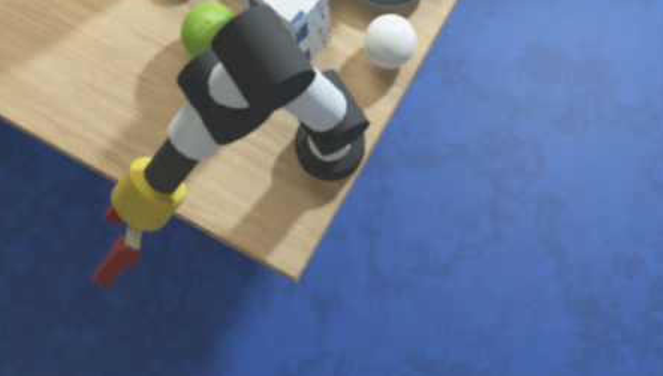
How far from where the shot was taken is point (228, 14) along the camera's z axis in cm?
140.1

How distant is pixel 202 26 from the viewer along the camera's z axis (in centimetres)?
138.7

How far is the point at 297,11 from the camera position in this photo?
51.15 inches

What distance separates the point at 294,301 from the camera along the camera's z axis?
7.247 feet

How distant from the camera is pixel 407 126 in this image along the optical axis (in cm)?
229.2

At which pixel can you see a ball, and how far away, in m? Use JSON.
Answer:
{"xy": [389, 42], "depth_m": 1.386}

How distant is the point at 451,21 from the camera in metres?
2.35

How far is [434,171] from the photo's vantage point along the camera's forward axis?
2268 mm

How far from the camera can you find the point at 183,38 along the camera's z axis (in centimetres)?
140.3

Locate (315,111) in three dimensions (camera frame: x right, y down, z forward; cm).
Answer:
(-1.7, -7.8, 114.7)

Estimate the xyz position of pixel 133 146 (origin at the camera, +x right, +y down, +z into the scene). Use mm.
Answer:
(-254, -53, 1426)
